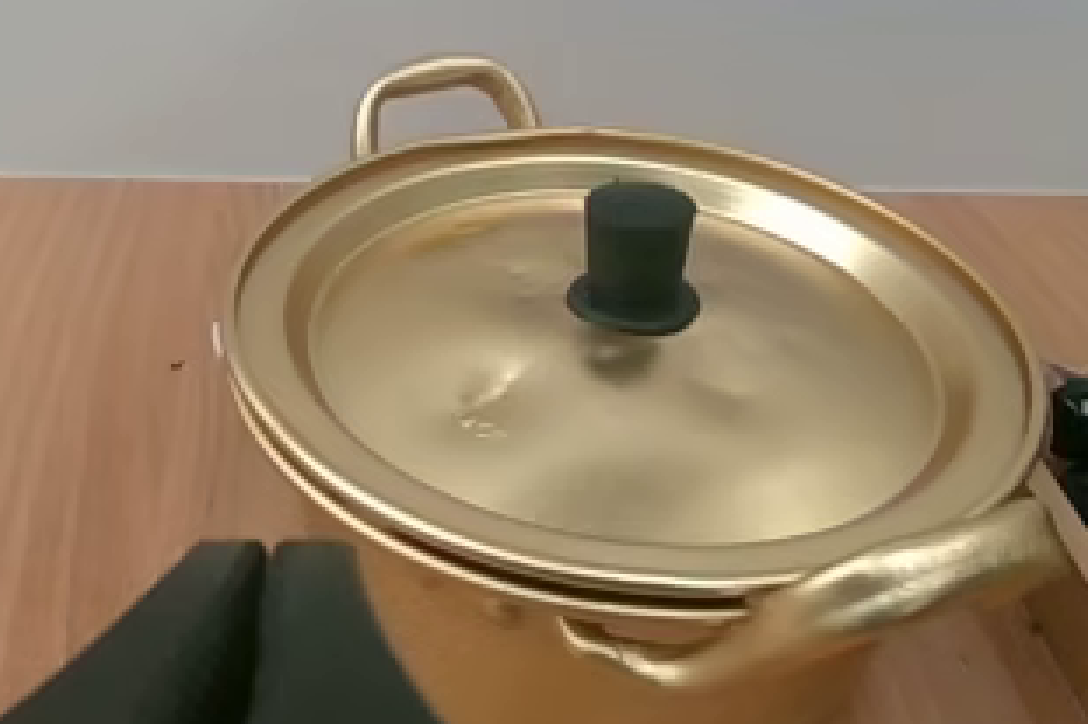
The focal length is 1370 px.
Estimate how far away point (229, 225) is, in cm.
47.3
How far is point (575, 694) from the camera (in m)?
0.250
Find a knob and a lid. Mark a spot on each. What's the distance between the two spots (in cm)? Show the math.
Knob: at (638, 257), depth ≈ 27.7 cm
Lid: at (453, 365), depth ≈ 27.7 cm
Gap in the image plane ≈ 4.3 cm
Depth gap = 27.7 - 27.7 = 0.0 cm
Total distance = sqrt(gap in the image plane^2 + depth gap^2) = sqrt(4.3^2 + 0.0^2) = 4.3 cm
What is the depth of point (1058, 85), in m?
0.491
